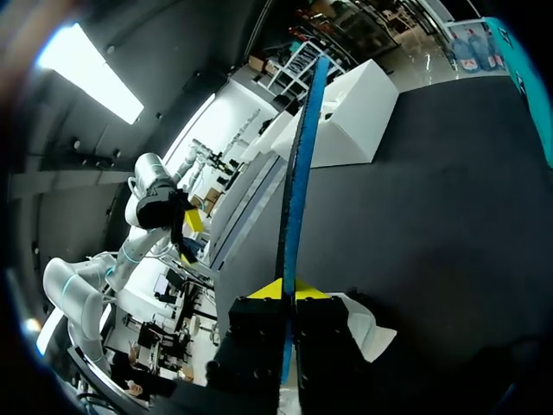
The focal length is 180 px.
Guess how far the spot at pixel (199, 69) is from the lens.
Around 3.119 metres.
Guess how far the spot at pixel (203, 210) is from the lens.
Around 4.041 metres.
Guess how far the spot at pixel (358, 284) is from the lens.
Around 0.249 metres.
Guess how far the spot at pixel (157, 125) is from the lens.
Around 3.279 metres.
